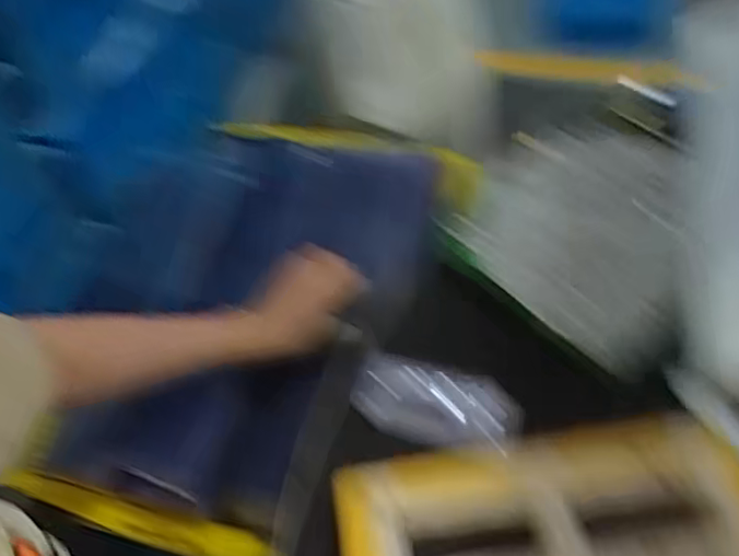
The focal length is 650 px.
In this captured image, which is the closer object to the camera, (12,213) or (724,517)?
(724,517)

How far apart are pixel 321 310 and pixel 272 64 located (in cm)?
47.5

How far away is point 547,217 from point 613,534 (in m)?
0.26

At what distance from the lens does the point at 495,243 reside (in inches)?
22.59

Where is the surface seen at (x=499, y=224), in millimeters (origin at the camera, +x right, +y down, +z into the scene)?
(115, -47, 581)

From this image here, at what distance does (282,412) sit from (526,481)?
0.25 metres

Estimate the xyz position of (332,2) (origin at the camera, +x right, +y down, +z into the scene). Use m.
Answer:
(-0.048, -0.357, 0.848)

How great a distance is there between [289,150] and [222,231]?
5.12 inches

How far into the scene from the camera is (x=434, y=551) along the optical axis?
1.376ft

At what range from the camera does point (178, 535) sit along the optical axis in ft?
1.98

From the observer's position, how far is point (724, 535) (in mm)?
418

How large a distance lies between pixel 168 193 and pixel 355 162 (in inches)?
8.73

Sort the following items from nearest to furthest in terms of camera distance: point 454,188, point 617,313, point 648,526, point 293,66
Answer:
point 648,526 < point 617,313 < point 454,188 < point 293,66

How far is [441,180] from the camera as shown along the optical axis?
2.248 feet

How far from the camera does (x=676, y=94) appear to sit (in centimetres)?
156.0

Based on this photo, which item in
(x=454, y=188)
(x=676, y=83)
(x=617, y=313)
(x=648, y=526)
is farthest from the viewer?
(x=676, y=83)

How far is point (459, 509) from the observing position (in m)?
0.43

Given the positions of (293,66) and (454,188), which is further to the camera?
(293,66)

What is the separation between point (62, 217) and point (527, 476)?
1.790 feet

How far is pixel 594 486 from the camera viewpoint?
432 millimetres

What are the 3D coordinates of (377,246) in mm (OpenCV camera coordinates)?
(9, -34, 704)

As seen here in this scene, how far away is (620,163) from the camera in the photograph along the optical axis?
0.56 metres

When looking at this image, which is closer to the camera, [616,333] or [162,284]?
[616,333]
